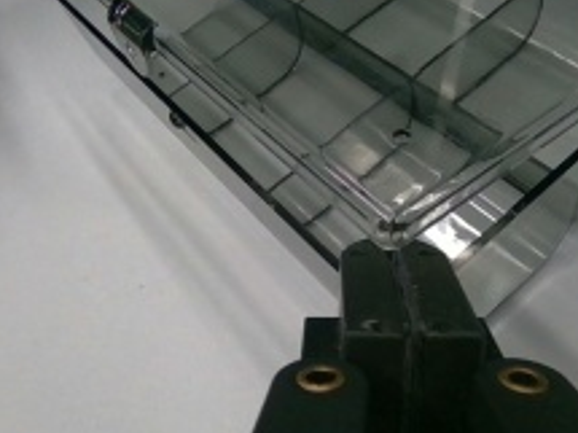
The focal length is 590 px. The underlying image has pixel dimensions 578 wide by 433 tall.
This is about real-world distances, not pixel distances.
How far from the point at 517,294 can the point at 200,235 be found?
0.102 m

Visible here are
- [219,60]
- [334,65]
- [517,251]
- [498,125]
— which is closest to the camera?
[517,251]

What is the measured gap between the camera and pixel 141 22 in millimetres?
169

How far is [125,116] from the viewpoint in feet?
0.789

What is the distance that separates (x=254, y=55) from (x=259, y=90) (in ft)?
0.064

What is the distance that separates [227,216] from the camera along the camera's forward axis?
19.9cm

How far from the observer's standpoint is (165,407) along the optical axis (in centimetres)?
16.7

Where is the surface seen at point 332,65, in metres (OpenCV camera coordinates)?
(0.016, -0.055, 0.217)

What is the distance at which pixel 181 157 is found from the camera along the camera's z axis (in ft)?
0.720

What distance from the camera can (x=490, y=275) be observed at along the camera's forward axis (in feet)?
0.489

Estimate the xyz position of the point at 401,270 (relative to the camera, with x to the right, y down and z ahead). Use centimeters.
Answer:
(1.8, 0.8, 9.0)

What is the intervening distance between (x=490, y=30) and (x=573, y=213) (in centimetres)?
7.5

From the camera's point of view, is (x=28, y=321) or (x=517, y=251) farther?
(x=28, y=321)

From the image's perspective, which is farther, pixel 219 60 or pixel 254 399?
pixel 219 60

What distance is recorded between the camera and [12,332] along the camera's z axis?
19.7cm

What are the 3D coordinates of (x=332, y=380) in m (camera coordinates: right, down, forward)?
(0.005, 0.020, 0.070)

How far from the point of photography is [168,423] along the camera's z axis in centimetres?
16.4

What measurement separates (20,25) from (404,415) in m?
0.294

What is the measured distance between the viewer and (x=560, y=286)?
154 mm

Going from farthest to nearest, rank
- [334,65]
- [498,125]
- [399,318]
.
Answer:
[334,65]
[498,125]
[399,318]

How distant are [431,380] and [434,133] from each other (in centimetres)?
13.0

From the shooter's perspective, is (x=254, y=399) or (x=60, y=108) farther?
(x=60, y=108)

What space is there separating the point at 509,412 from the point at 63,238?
0.185m
